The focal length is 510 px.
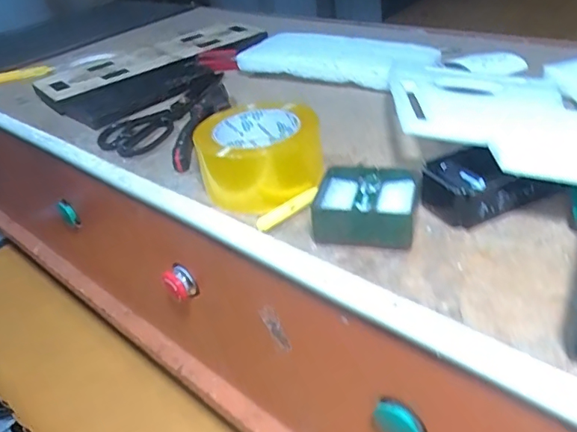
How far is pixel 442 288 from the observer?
13.53 inches

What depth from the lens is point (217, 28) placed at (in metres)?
0.898

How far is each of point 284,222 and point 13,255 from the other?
0.838 meters

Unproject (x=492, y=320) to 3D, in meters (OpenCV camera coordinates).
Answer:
(0.126, 0.065, 0.315)

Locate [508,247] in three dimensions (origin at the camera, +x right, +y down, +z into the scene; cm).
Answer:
(16.0, 2.3, 37.0)

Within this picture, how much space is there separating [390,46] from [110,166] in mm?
424

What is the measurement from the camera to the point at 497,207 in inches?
15.24

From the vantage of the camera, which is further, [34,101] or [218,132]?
[34,101]

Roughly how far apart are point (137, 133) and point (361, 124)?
0.859ft

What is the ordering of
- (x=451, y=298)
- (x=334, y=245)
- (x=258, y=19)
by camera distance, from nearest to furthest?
(x=451, y=298) < (x=334, y=245) < (x=258, y=19)

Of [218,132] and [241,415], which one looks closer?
[218,132]

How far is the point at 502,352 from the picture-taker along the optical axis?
11.52 inches

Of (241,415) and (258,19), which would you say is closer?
(241,415)

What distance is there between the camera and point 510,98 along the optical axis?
0.490m

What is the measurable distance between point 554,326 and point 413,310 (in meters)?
0.082

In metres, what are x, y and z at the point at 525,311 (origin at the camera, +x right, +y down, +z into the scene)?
(0.147, 0.060, 0.317)

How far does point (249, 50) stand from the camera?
0.752m

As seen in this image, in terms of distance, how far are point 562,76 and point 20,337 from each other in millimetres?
905

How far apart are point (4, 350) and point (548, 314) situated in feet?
2.878

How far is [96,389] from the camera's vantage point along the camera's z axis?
2.430 feet

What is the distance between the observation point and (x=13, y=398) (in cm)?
81.0

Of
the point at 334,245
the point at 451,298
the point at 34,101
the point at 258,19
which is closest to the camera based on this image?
the point at 451,298

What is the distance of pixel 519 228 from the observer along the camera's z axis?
1.273 ft
